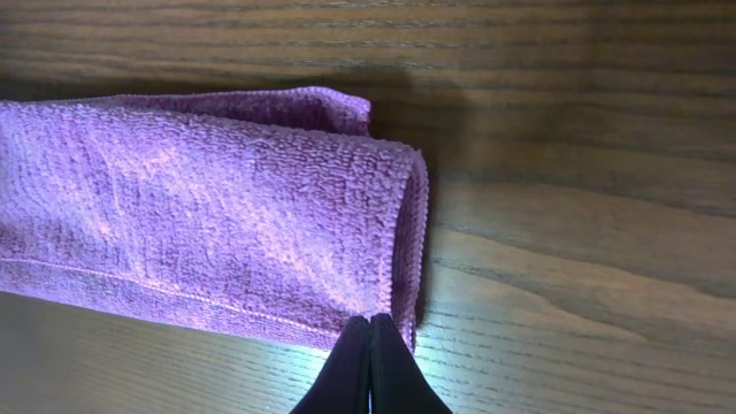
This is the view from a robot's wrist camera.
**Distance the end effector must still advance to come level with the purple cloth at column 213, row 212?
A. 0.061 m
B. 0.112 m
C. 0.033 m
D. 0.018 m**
A.

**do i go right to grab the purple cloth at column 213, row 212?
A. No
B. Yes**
A.

